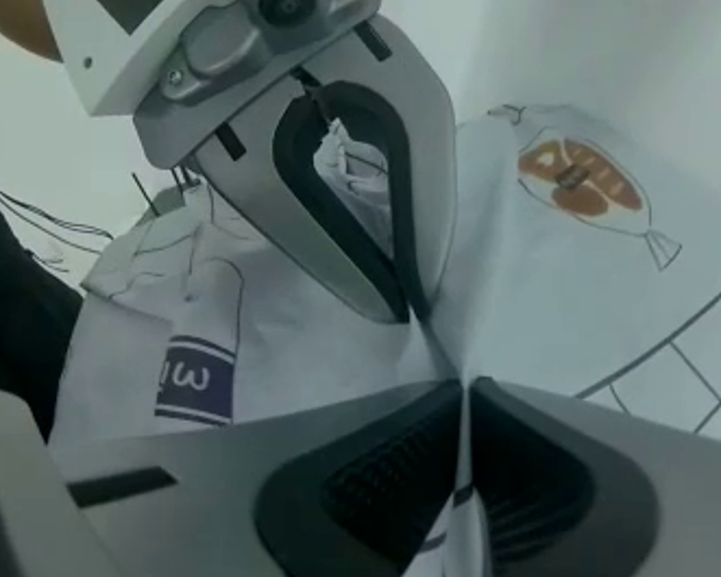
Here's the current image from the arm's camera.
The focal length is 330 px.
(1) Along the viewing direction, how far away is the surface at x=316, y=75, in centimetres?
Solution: approx. 11.4 cm
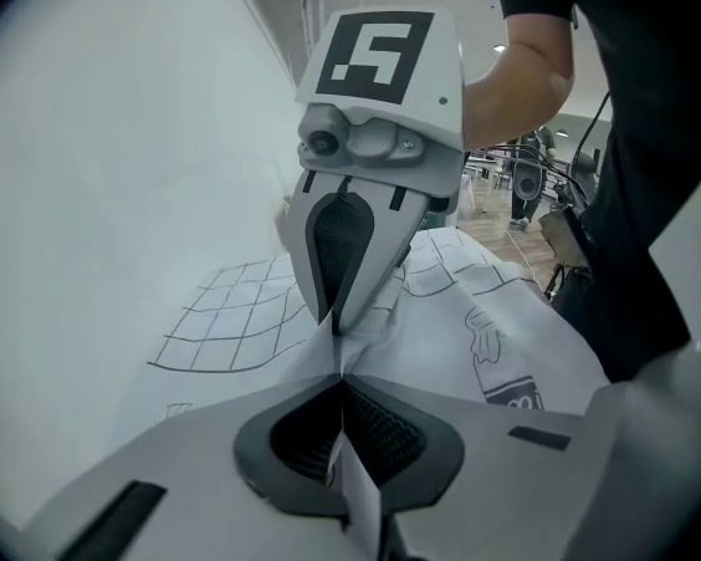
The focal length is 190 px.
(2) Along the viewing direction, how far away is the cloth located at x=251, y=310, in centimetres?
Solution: approx. 27.3 cm
